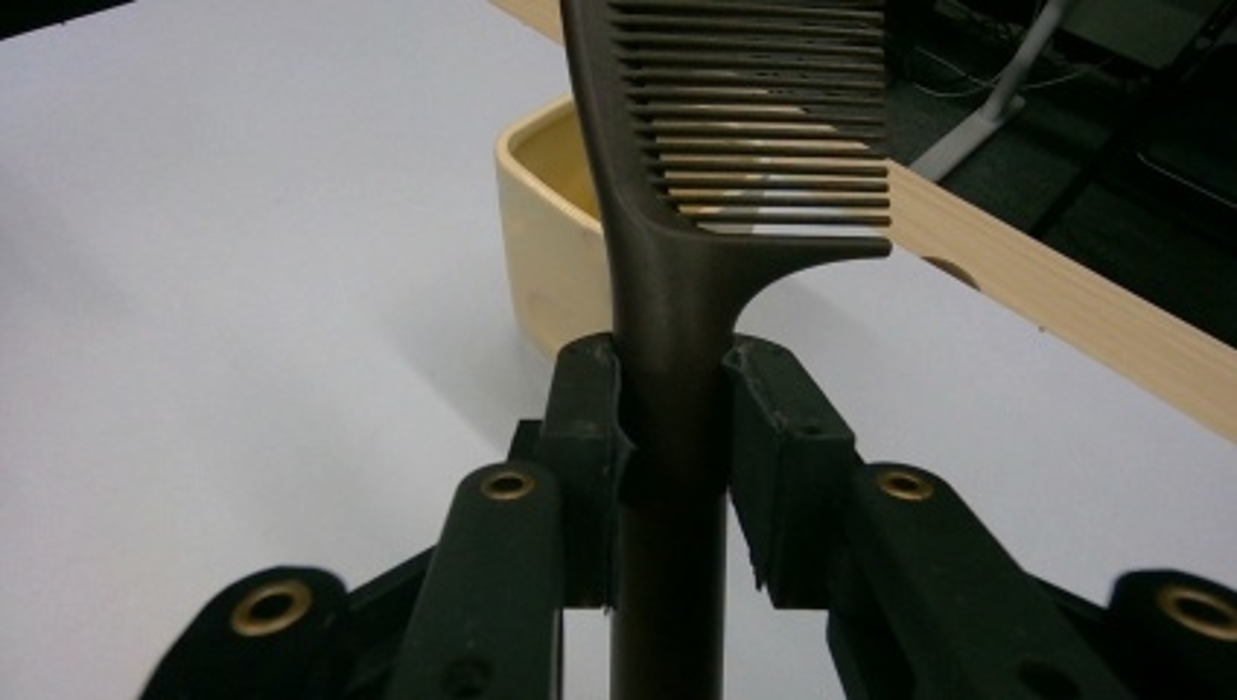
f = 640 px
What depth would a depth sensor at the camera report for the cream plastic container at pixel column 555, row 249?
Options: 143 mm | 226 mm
226 mm
